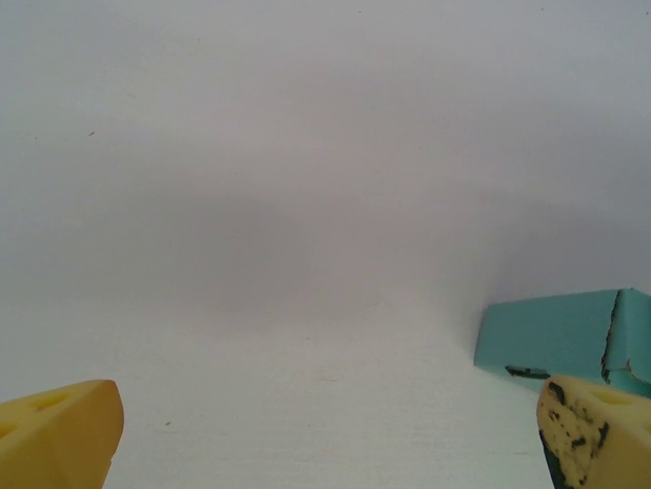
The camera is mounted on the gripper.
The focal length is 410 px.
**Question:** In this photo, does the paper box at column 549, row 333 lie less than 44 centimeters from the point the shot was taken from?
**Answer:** Yes

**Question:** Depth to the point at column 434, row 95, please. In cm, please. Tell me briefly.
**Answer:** Maybe 32.7 centimeters.

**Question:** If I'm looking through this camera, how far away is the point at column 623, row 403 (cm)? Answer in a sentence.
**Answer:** I'd say 7.6 centimeters.

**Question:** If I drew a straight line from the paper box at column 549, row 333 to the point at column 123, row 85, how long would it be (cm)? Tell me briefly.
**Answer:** ~29.4 centimeters

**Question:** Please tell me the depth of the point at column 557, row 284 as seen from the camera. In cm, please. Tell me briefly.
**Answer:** Close to 29.5 centimeters.

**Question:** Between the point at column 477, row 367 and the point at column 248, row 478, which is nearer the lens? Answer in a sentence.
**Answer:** It's the point at column 248, row 478.

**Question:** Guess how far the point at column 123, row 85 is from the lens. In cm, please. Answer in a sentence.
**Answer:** I'd say 27.0 centimeters.

